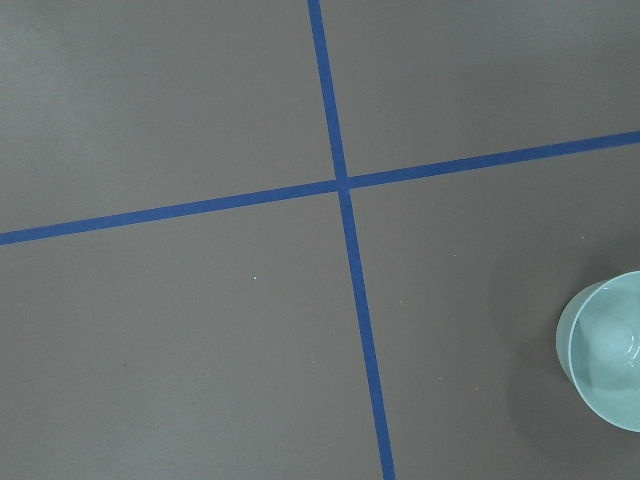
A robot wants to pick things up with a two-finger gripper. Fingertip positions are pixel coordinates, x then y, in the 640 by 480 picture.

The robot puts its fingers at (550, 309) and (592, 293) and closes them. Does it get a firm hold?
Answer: No

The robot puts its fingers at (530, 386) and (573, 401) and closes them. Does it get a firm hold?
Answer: No

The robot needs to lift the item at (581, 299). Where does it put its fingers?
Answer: [[542, 312], [580, 324]]

